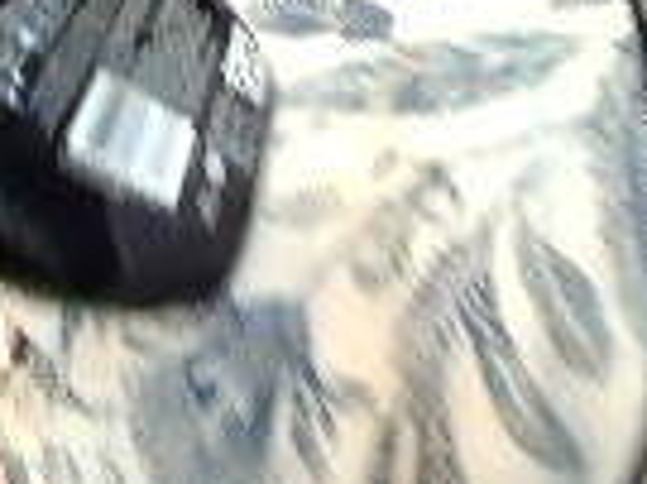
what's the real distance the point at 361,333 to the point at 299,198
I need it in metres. 0.047 metres
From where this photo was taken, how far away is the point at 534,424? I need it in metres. 0.069 metres
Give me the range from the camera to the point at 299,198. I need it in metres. 0.115 metres
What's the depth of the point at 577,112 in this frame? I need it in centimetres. 8.2 centimetres
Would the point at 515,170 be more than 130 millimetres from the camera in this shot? no
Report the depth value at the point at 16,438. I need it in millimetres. 152 millimetres
